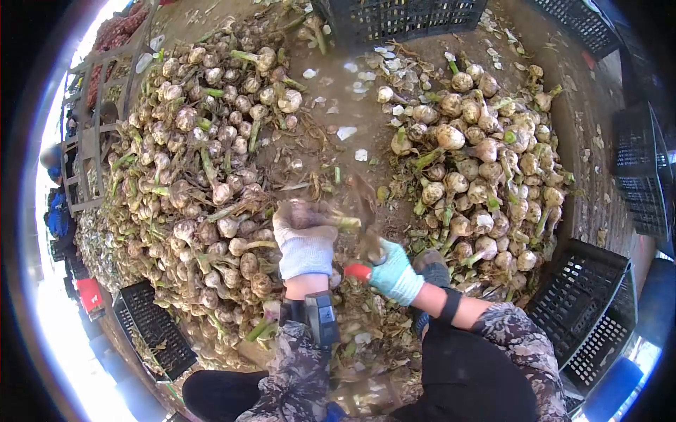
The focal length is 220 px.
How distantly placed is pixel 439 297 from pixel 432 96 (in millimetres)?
446

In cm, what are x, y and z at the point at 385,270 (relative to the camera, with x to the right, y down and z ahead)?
(4.0, 7.7, 29.4)

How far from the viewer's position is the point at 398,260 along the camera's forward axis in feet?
1.00

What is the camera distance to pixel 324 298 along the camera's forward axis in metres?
0.23

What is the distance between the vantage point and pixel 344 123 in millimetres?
472

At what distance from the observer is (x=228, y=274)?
39.8 centimetres

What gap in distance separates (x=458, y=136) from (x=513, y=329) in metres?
0.34

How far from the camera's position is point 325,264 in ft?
0.95

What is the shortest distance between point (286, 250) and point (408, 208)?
0.982 ft

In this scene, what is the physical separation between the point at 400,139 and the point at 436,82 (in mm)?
193

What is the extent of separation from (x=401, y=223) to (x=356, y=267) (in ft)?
0.72

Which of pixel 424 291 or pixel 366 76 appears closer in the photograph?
pixel 424 291

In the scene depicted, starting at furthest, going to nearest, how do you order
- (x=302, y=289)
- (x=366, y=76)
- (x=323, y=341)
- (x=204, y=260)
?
(x=366, y=76)
(x=204, y=260)
(x=302, y=289)
(x=323, y=341)

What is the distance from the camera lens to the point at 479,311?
0.25 metres

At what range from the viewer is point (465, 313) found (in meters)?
0.26

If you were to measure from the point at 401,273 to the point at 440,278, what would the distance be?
8.03 inches

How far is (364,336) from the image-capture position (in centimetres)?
45.2

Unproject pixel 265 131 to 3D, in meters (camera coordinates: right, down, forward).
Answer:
(-0.235, -0.215, 0.489)

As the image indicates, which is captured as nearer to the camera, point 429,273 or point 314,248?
point 314,248

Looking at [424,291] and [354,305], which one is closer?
[424,291]

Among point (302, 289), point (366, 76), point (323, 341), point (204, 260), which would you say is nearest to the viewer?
point (323, 341)

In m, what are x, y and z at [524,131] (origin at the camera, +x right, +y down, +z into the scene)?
(0.364, -0.183, 0.342)

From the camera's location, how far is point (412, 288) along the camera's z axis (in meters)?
0.29
